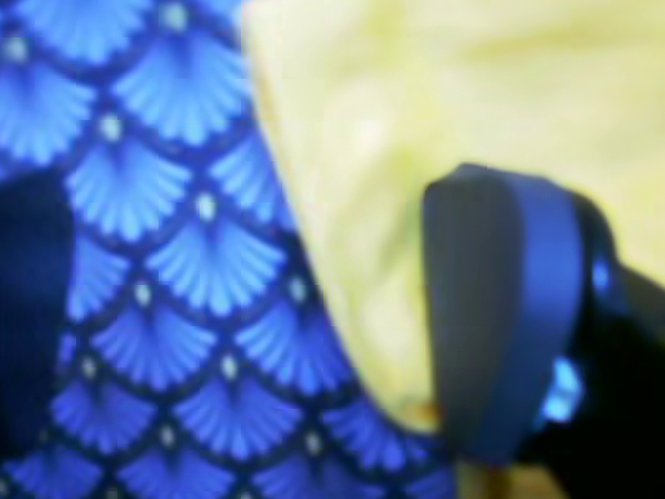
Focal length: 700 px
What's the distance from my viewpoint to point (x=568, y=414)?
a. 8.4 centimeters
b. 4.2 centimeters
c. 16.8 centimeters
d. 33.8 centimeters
a. 8.4 centimeters
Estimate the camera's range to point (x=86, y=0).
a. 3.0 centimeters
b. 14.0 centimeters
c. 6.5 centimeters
b. 14.0 centimeters
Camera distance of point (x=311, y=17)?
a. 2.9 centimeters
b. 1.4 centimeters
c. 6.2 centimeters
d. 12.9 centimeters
d. 12.9 centimeters
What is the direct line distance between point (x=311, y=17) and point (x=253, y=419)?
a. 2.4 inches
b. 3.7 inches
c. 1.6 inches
b. 3.7 inches
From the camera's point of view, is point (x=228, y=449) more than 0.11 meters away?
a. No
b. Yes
b. Yes
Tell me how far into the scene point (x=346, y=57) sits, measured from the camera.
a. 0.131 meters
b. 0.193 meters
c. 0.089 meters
a. 0.131 meters
